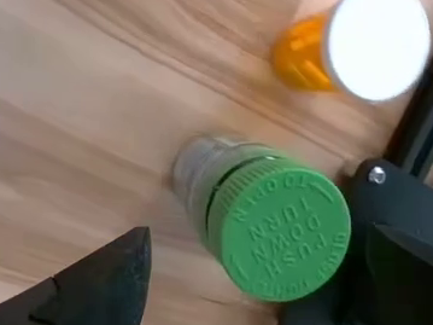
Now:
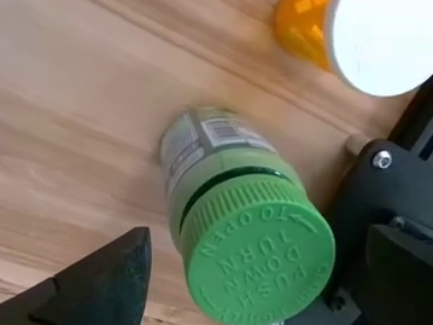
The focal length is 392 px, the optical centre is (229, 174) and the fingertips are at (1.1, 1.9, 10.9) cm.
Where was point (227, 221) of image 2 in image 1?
[256, 187]
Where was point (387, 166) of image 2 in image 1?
[382, 181]
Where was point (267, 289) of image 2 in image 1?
[291, 258]
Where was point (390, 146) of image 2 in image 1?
[383, 163]
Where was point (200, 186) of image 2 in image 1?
[223, 175]
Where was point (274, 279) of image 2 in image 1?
[297, 248]
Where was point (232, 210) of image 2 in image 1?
[259, 177]
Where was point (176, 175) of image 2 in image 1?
[199, 173]
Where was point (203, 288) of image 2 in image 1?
[234, 256]
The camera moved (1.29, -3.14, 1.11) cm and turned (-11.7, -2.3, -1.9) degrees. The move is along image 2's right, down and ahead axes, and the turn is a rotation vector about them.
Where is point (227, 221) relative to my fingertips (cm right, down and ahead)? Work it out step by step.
Same point in image 1: (256, 187)
Lens distortion: small
Without the rotation = (256, 187) rotated by (11.7, 2.3, 1.9) degrees = (273, 107)
Parallax in y = 107 - 221 = -114 px
Pixels from centre = 107 - 174 = -67 px
Depth = (focal length · move down - pixels from centre · move ahead) / parallax = (392 · (-3.14) - (-67) · 1.11) / (-114) = (-1230.88 - (-74.37)) / (-114) = -1156.51 / (-114) = 10.1 cm
Right of the camera = (x - centre x) · depth / focal length = (227 - 229) · 10.1 / 392 = -0.1 cm
Down from the camera = (y - centre y) · depth / focal length = (221 - 174) · 10.1 / 392 = 1.2 cm
From the fingertips = (right, down, depth) - fingertips = (-0.1, 1.2, 10.1) - (1.1, 1.9, 10.9) = (-1.2, -0.7, -0.8) cm
Between the fingers? yes
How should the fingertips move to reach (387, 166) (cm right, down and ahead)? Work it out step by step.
Same point in image 1: (382, 181)
Lens distortion: small
Without the rotation = (382, 181) rotated by (11.7, 2.3, 1.9) degrees = (404, 105)
Parallax in y = 105 - 166 = -61 px
Pixels from centre = 105 - 174 = -69 px
Depth = (focal length · move down - pixels from centre · move ahead) / parallax = (392 · (-3.14) - (-69) · 1.11) / (-61) = (-1230.88 - (-76.59)) / (-61) = -1154.29 / (-61) = 18.9 cm
Right of the camera = (x - centre x) · depth / focal length = (387 - 229) · 18.9 / 392 = 7.6 cm
Down from the camera = (y - centre y) · depth / focal length = (166 - 174) · 18.9 / 392 = -0.4 cm
From the fingertips = (right, down, depth) - fingertips = (7.6, -0.4, 18.9) - (1.1, 1.9, 10.9) = (6.5, -2.3, 8.0) cm
Between the fingers? no
